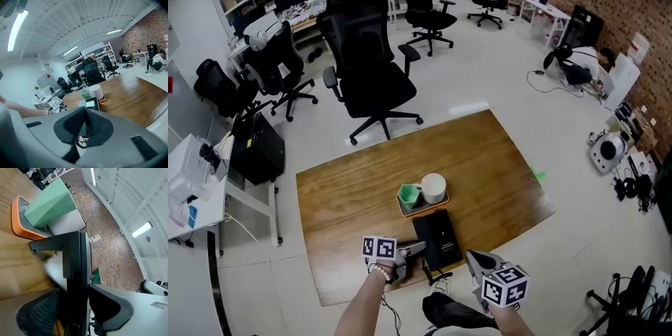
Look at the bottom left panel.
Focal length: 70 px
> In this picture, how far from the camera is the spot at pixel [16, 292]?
roughly 5.9 cm
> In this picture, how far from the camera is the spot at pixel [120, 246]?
roughly 308.2 cm
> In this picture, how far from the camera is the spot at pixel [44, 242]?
roughly 10.2 cm
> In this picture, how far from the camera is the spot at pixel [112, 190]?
roughly 244.8 cm
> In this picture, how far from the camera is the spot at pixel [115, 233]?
roughly 313.1 cm
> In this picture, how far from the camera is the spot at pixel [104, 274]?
roughly 314.1 cm
